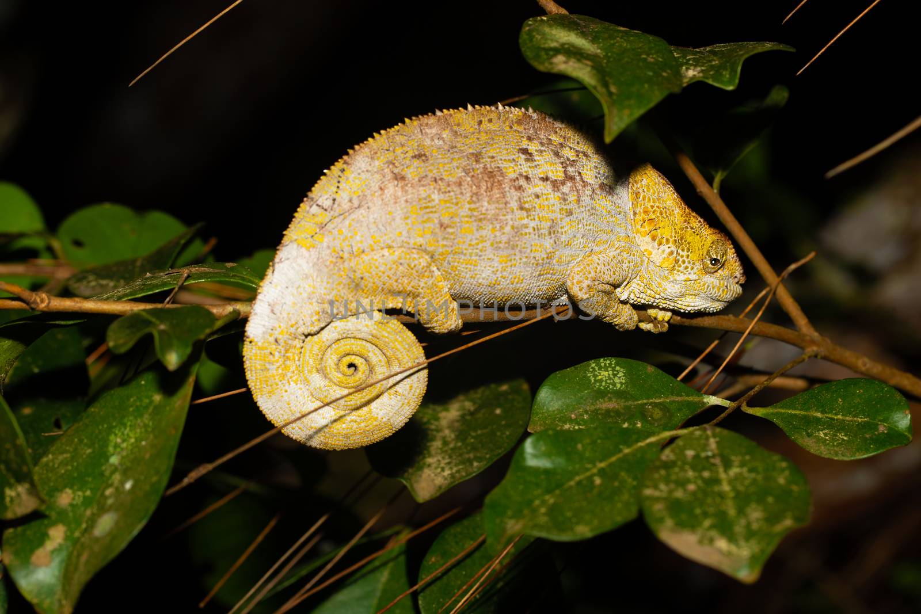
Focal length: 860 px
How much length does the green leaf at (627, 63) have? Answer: It's about 0.060m long.
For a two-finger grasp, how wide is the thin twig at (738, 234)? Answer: I'd put it at 0.003m.
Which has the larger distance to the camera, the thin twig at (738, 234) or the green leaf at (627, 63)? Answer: The thin twig is the farther one.
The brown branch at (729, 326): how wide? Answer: 0.006m or so.
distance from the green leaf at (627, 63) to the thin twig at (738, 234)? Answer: approx 0.070m
